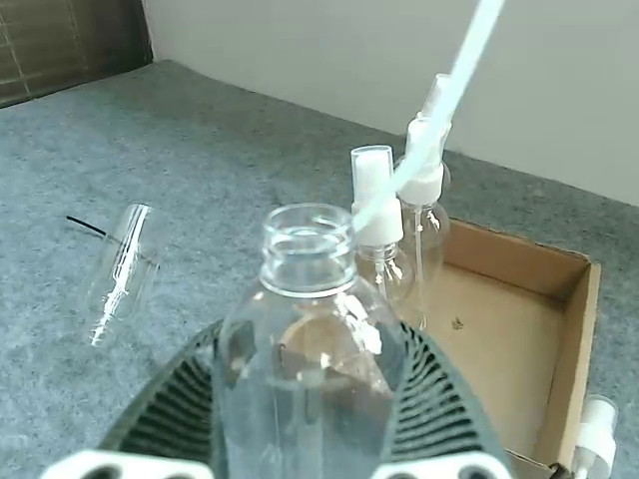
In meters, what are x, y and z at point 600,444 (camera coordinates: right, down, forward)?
(0.132, 0.100, 0.221)

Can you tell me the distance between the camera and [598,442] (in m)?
0.221

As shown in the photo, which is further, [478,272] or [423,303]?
[478,272]

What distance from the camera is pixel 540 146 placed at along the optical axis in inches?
17.38

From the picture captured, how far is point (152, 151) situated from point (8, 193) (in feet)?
0.455

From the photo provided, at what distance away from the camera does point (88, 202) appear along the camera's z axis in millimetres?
416

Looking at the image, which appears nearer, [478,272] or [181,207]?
[478,272]

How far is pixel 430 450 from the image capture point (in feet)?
0.272

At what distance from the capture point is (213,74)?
661mm

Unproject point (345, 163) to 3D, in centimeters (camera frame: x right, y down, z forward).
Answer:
(1.6, -8.2, 47.5)

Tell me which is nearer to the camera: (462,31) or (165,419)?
(165,419)

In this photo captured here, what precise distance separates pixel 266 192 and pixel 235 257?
0.097 m

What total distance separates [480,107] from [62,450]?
440mm

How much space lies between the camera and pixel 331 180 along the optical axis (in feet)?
1.474

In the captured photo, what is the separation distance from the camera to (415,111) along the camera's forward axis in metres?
0.501

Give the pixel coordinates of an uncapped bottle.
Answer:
(305,249)

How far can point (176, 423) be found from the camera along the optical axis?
3.40 inches

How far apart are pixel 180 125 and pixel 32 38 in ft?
0.827

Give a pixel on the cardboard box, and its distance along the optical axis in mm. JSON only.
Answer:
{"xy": [574, 299], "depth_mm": 298}
